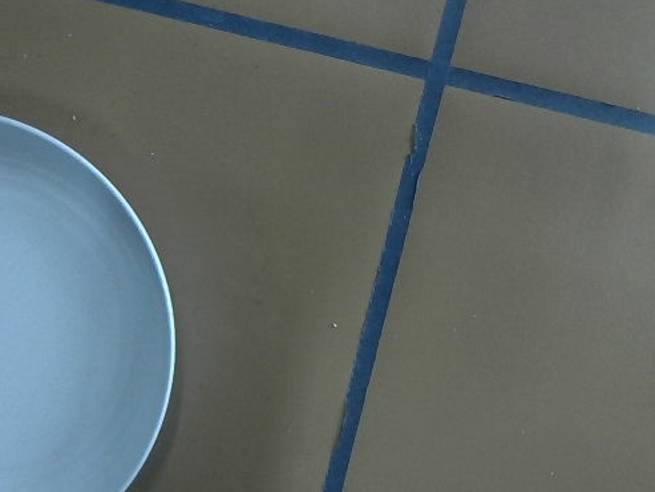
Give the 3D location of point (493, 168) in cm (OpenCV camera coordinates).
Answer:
(8.7, -4.1, 31.6)

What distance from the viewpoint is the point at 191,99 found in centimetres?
32.5

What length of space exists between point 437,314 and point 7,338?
228mm

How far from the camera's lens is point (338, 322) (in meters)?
0.33

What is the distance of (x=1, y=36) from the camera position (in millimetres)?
331

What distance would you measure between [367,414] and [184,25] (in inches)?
8.92

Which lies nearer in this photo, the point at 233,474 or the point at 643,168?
the point at 643,168

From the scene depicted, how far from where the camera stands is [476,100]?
1.032ft

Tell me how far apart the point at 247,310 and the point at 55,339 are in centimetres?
10.2

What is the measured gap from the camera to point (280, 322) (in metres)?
0.33

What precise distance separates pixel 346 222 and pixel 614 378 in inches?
6.42

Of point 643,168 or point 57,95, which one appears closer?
point 643,168

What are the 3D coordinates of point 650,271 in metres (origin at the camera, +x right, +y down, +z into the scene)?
(0.169, 0.014, 0.314)

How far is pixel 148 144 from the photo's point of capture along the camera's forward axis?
1.078 feet

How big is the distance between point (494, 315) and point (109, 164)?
8.62 inches

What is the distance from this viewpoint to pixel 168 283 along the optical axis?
1.092ft

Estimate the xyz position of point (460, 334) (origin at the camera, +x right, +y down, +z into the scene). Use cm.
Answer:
(7.0, 4.7, 32.3)

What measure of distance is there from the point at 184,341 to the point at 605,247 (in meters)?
0.23

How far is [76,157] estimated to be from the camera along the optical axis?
312 mm

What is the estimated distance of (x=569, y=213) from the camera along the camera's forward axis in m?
0.32
